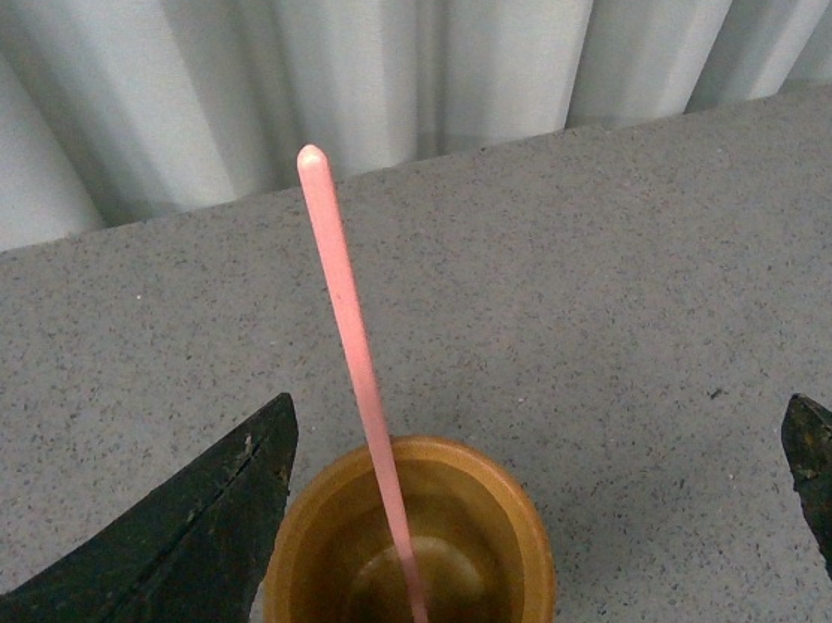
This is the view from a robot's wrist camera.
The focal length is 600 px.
The cup, left or right of the fingertips, and how much? For the cup: 5.2 centimeters to the left.
How far to go forward till I'm level with the cup? The cup: 4.7 centimeters.
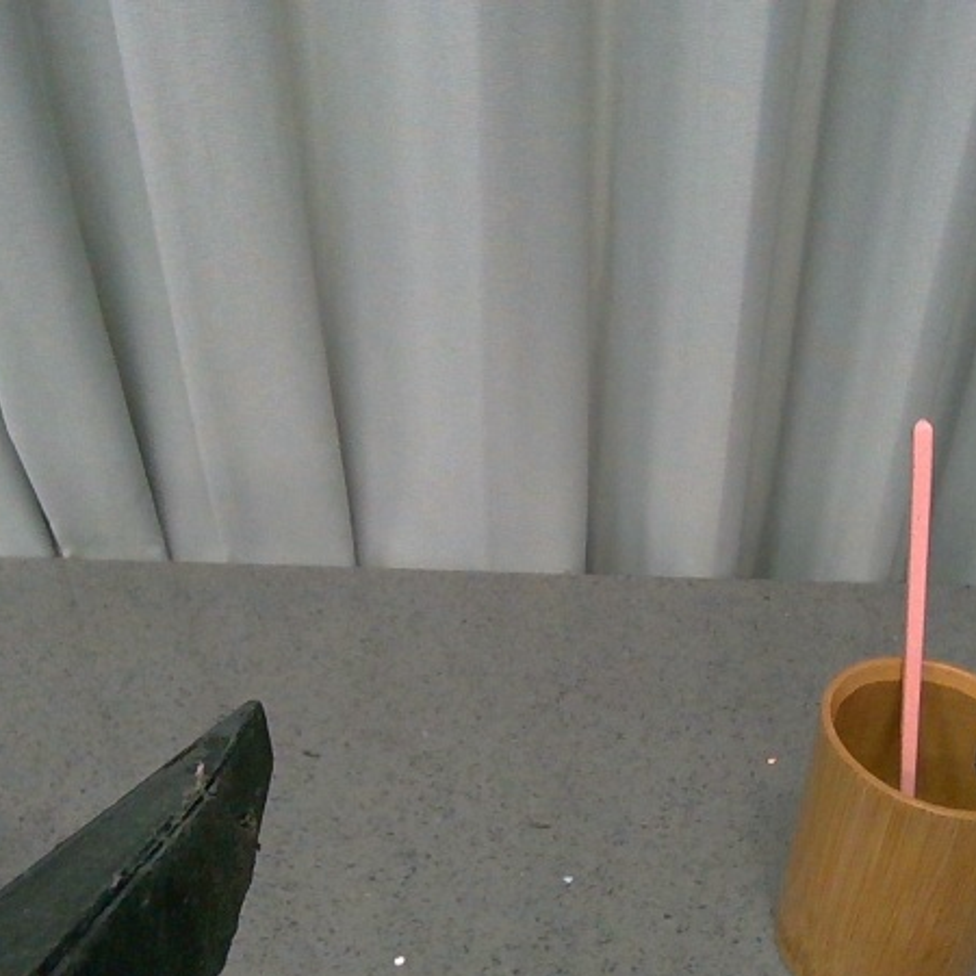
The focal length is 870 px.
The cup, left or right of the fingertips, and how much? For the cup: 11.9 centimeters to the right.
How far to go forward till I'm level with the cup? The cup: 12.4 centimeters.
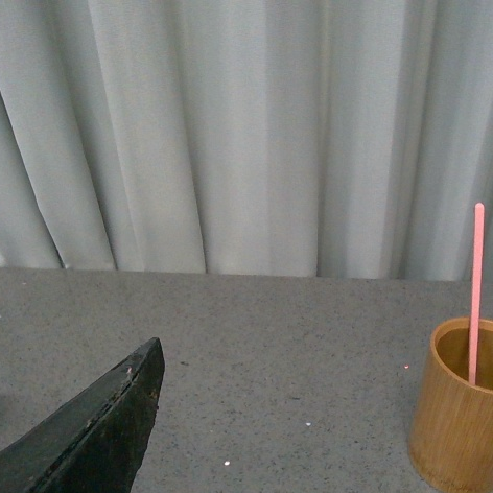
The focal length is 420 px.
The cup seen at x=465, y=430, left or right of the fingertips, and how much? For the cup seen at x=465, y=430: 11.9 centimeters to the right.
How far to go forward till I'm level with the cup seen at x=465, y=430? The cup seen at x=465, y=430: 12.3 centimeters.
